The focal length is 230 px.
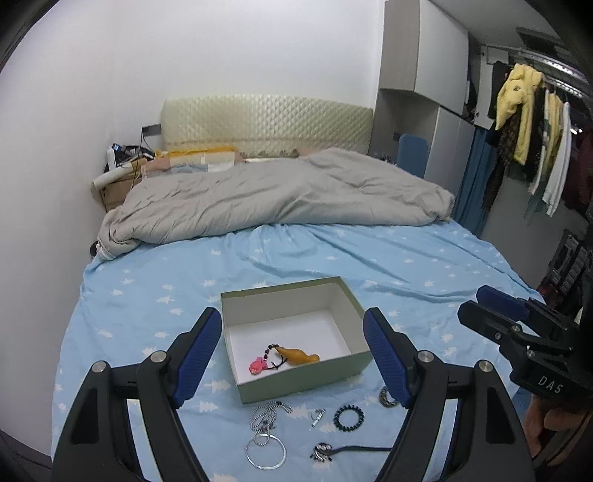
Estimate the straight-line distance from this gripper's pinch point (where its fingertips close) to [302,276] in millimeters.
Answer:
481

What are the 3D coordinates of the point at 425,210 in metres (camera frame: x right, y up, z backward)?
(0.642, 0.188, -0.955)

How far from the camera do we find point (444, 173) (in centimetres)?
180.9

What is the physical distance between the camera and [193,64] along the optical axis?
119.5cm

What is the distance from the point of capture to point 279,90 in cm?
151.3

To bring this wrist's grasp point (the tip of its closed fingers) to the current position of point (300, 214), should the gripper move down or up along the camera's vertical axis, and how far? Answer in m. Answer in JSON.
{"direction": "up", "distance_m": 0.160}

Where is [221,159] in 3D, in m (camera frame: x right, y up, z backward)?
(-0.453, 0.582, -1.348)

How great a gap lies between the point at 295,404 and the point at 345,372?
0.108 metres

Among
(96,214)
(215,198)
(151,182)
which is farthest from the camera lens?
(96,214)

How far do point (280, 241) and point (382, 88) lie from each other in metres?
1.855

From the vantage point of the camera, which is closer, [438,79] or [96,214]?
[96,214]

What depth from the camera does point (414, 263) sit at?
70.7 cm

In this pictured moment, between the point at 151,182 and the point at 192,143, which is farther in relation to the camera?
the point at 192,143

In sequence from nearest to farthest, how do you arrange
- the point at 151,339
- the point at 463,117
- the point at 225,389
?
the point at 225,389 < the point at 151,339 < the point at 463,117

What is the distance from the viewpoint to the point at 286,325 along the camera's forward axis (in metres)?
0.478

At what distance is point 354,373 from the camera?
0.376 metres

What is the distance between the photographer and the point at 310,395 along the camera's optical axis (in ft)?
1.150

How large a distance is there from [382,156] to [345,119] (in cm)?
58.0

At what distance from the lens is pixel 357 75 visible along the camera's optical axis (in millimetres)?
1557

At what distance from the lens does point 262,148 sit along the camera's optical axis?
5.516ft

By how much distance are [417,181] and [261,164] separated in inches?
36.12

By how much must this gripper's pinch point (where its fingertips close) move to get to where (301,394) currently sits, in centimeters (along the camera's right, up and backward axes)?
(1.8, -22.5, -22.0)

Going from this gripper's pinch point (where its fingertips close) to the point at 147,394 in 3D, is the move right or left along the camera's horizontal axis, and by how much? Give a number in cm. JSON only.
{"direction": "left", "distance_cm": 4.7}

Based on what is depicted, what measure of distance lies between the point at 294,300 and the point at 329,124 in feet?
5.608

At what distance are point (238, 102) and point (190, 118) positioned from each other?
1.262ft

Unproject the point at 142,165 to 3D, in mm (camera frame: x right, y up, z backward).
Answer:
(-1005, 567, -1222)

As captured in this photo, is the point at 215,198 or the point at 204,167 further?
the point at 204,167
